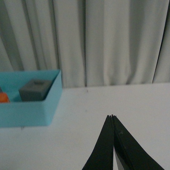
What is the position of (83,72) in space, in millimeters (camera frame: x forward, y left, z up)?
(644, 5, 55)

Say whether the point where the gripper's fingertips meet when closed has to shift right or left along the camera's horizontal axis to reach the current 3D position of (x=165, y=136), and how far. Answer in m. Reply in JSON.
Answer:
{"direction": "right", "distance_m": 0.223}

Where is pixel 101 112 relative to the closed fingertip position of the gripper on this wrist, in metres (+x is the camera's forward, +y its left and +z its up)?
(0.418, -0.045, -0.076)

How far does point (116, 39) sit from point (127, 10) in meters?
0.108

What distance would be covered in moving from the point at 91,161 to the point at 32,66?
615 millimetres

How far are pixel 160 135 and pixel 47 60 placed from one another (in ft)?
1.631

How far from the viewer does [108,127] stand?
0.083 metres

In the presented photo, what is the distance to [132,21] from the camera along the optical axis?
1.734 ft

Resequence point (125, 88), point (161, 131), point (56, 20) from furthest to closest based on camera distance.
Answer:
point (125, 88)
point (56, 20)
point (161, 131)

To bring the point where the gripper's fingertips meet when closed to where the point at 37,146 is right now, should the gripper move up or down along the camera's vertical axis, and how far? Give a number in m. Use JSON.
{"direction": "down", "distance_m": 0.152}

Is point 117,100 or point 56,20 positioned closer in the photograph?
point 56,20

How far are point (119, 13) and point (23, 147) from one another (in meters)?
0.543

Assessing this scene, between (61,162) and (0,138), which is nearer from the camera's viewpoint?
(61,162)

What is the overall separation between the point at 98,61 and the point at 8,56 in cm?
37.8

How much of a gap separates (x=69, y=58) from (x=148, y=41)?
327 mm

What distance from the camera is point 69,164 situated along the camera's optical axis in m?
0.351

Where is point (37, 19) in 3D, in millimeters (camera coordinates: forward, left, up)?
(510, 166, 232)

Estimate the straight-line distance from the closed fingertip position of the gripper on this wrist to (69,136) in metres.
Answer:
0.360

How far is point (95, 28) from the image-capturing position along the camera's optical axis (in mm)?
524

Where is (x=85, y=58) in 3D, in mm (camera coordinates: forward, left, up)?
(602, -5, 113)

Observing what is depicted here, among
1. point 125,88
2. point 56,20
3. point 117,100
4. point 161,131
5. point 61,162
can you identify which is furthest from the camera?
point 125,88

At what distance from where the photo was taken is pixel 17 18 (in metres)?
0.514

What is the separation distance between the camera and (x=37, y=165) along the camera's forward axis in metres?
0.356

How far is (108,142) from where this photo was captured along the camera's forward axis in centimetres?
7.0

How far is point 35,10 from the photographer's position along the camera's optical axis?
49.6cm

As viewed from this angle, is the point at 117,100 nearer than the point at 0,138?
No

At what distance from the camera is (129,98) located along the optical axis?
58.1cm
